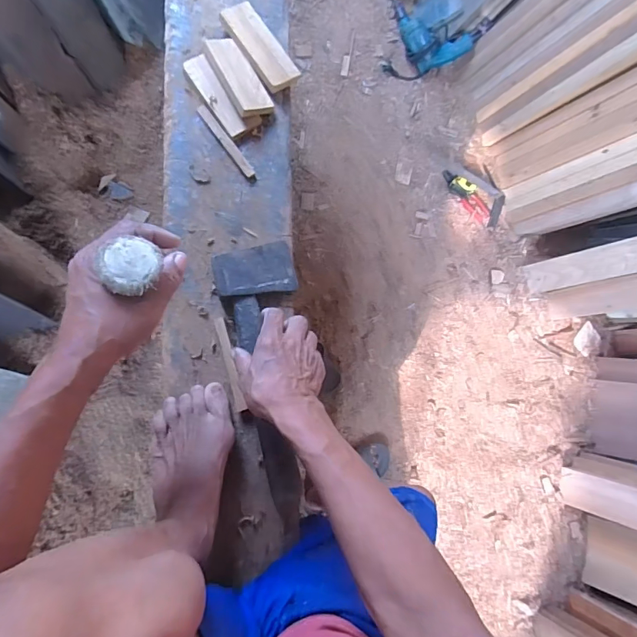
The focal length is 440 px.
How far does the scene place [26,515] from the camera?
34.1 centimetres

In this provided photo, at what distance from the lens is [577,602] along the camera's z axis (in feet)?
4.124

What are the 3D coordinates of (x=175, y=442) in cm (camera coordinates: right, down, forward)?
(-17.5, 15.2, 53.9)

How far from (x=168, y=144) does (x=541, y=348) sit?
117.8 cm

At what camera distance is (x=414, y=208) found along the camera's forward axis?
133.3cm

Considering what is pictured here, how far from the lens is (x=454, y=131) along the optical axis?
1364mm

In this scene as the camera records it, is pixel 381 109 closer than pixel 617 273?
No

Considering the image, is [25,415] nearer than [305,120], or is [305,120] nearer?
[25,415]

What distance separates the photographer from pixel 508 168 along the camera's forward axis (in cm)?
133.3

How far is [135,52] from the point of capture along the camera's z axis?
3.819 ft

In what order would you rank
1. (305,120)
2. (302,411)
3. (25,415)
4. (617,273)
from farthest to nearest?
1. (305,120)
2. (617,273)
3. (302,411)
4. (25,415)

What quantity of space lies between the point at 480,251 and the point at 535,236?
189 millimetres

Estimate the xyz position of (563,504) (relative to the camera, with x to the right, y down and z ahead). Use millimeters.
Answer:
(715, 542, 1289)

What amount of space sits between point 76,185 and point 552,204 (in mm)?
1242

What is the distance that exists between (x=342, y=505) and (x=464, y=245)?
1.081 metres

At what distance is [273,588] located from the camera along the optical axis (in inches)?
18.27

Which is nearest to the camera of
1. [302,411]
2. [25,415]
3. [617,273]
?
[25,415]

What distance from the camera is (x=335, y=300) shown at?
1.266m

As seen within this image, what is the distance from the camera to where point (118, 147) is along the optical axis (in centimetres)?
112.4

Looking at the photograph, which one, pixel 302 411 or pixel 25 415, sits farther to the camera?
pixel 302 411

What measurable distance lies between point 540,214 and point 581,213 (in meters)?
0.109

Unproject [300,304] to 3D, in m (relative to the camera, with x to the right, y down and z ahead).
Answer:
(-0.053, -0.042, 1.293)

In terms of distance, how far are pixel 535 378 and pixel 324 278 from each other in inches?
27.34
